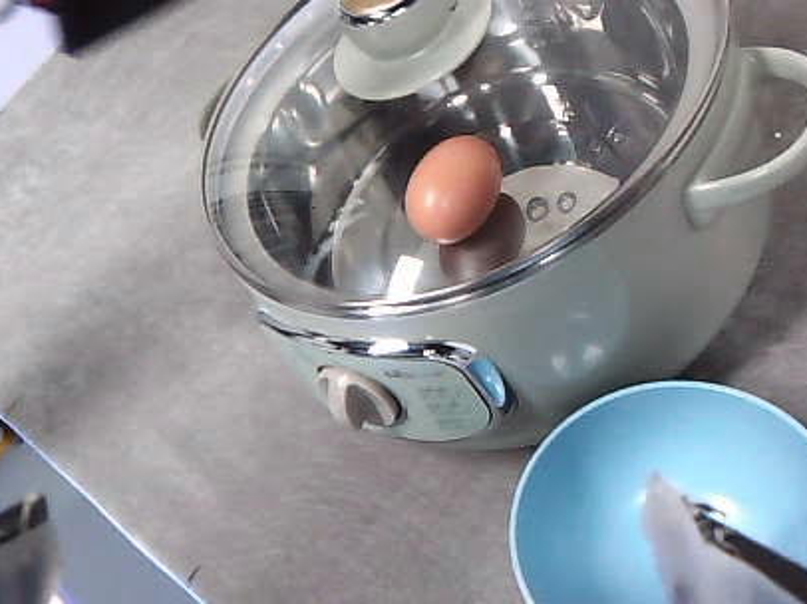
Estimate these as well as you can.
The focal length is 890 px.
Query: sideways move needed to align with the brown egg? Answer in a sentence.
Result: It comes to 46 millimeters right.
Query: sideways move needed to align with the lid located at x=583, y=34? Answer in a sentence.
Result: It comes to 106 millimeters right.
Query: sideways move needed to align with the steamer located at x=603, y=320? Answer in a sentence.
Result: It comes to 95 millimeters right.
Query: How far forward of the tool tip is the brown egg, along the tool axis? Tell me briefly.
Result: Something like 312 millimeters.
Query: I'm the arm. In my wrist camera, how far is the lid above or below where I'm pointing? Tell me briefly.
Result: Looks like 56 millimeters up.
